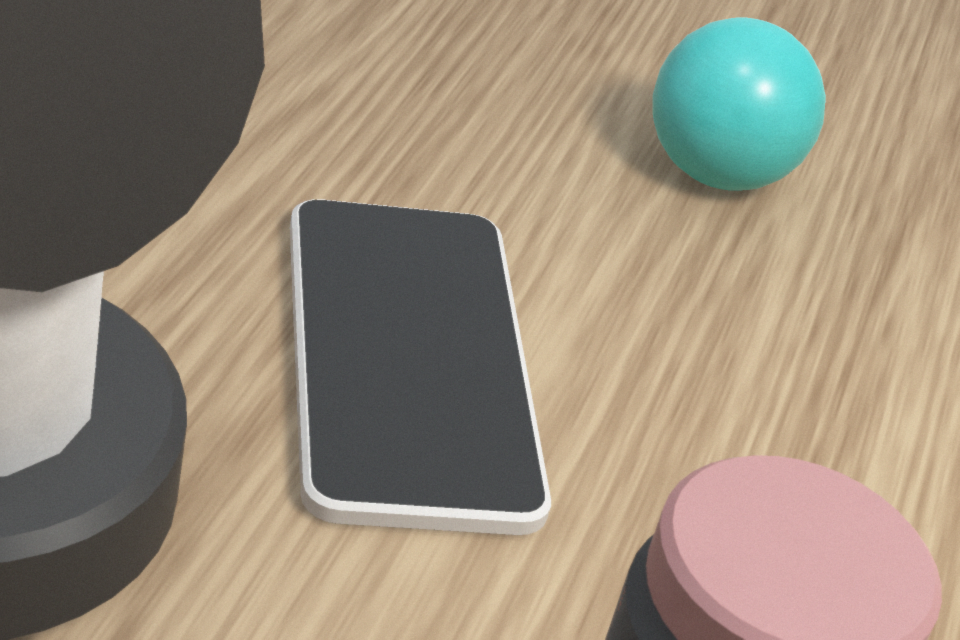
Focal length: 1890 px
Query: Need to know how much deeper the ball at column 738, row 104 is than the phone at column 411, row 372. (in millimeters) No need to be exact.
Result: about 85 millimeters
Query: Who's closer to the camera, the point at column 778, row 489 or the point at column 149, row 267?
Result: the point at column 778, row 489
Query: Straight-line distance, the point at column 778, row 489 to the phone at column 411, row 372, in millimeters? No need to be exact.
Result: about 194 millimeters
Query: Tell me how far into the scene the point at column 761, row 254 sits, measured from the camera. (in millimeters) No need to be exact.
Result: about 650 millimeters
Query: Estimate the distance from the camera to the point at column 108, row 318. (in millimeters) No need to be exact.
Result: about 503 millimeters
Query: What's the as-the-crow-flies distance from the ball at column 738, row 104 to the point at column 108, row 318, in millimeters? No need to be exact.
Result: about 240 millimeters
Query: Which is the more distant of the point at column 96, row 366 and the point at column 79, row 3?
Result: the point at column 96, row 366
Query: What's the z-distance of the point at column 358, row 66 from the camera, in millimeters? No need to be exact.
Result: about 696 millimeters
